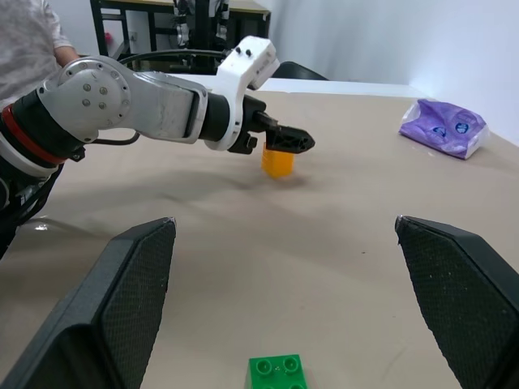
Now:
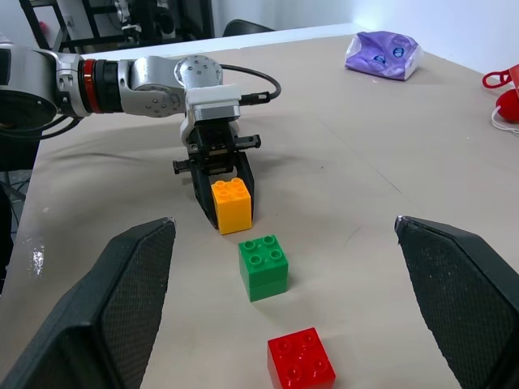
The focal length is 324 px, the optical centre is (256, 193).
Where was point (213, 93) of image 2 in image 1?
moved
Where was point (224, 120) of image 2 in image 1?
moved
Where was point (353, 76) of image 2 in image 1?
[407, 144]
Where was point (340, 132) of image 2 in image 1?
[388, 210]
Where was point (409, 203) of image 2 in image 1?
hidden
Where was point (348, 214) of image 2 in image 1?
[390, 327]
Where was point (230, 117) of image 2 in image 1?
moved
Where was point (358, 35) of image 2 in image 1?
[419, 102]
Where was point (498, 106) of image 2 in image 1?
out of view
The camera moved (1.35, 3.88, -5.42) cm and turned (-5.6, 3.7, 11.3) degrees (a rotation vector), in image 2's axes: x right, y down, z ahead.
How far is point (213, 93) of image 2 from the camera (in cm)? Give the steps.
Same point in image 1: it moved, so can't triangulate
Depth by eye ≈ 28.4 cm
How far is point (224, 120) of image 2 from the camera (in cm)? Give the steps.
Same point in image 1: it moved, so can't triangulate
Depth by eye ≈ 30.2 cm
